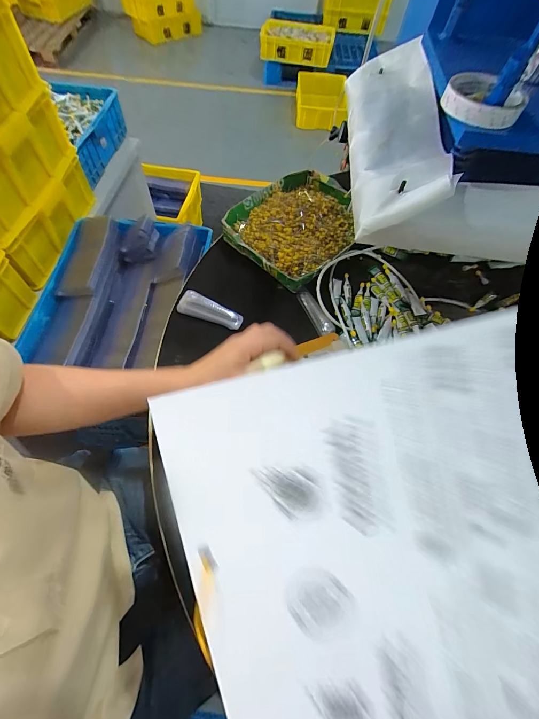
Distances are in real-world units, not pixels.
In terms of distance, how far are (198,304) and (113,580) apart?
1.232 ft

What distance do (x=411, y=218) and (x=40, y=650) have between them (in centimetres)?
50.7

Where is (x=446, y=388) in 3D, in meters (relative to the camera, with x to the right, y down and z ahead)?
(0.086, 0.014, 0.155)

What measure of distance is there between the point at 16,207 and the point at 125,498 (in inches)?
25.81

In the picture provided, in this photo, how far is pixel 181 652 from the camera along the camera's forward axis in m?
0.348

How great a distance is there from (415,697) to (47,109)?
1066 millimetres

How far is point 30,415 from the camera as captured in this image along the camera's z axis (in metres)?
0.315

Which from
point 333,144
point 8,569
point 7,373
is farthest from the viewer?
point 333,144

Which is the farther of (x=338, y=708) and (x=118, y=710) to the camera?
(x=118, y=710)

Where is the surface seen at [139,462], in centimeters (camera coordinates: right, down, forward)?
(-19.9, 15.8, 47.2)

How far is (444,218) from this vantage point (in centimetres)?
40.1

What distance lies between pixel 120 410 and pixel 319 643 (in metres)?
0.274

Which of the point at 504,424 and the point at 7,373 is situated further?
the point at 7,373

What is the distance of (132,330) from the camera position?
75.2cm

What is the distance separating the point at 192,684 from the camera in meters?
0.358

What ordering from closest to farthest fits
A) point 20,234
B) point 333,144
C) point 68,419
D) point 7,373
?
point 7,373, point 68,419, point 20,234, point 333,144

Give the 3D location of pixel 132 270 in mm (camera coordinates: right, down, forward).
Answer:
(-370, -239, 834)

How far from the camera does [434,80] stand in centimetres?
54.5

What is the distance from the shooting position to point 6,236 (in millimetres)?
641

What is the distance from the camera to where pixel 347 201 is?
0.667 m

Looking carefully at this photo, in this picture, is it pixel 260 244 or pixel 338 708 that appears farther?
pixel 260 244

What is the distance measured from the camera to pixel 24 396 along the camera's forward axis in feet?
1.015

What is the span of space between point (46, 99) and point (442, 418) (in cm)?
99.5
